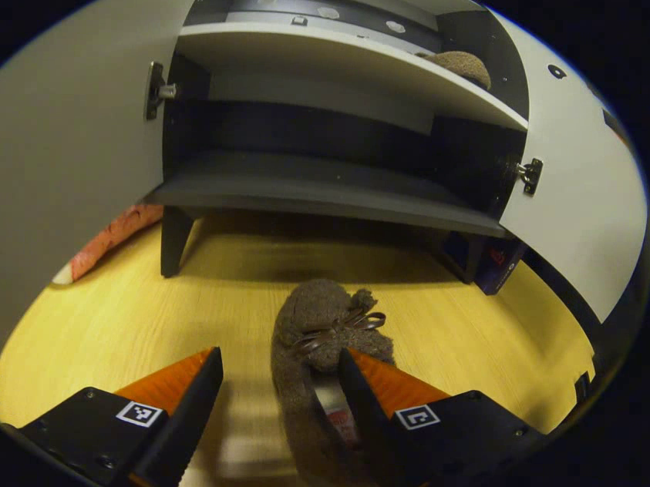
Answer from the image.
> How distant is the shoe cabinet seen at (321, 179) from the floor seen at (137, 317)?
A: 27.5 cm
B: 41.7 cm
A: 27.5 cm
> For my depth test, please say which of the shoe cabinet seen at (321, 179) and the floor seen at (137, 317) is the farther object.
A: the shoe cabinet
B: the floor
A: the shoe cabinet
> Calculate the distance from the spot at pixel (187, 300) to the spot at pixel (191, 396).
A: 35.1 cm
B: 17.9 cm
B: 17.9 cm
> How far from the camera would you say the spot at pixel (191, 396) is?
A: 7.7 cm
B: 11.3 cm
A: 7.7 cm
